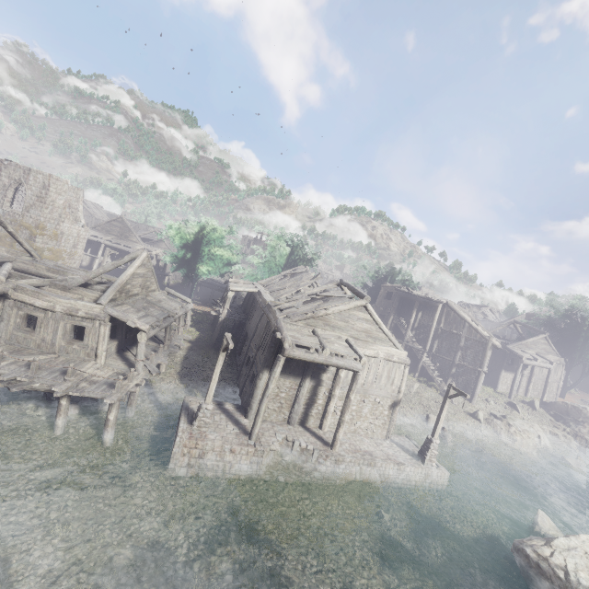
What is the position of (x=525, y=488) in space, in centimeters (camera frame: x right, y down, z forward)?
(1540, 1294, 1967)

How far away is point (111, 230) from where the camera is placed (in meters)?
42.6

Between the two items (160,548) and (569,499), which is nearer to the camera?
(160,548)

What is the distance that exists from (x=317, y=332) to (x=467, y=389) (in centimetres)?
2241

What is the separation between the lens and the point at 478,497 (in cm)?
1738

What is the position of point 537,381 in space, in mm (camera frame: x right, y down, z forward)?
(30712, 10973, 37156)

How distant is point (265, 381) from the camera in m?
16.8

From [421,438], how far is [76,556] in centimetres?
2103

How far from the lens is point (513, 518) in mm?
16422

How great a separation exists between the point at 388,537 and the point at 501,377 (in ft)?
101

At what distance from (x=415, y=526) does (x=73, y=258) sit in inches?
1518

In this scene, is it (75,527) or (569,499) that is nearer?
(75,527)

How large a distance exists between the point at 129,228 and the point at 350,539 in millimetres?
44496

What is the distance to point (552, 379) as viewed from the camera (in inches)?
1480

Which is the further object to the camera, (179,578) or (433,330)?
(433,330)

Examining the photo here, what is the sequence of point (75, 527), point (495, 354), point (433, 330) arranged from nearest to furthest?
point (75, 527), point (433, 330), point (495, 354)

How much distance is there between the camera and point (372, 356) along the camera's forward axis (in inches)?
732

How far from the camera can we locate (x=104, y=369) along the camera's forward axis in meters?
15.7

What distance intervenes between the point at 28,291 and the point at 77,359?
13.9 ft

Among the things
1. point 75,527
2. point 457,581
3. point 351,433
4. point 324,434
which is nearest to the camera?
point 75,527

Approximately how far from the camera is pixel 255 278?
35406 millimetres

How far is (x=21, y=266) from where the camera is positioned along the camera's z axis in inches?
819

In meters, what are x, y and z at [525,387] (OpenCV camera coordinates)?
(28.82, 11.68, 36.81)
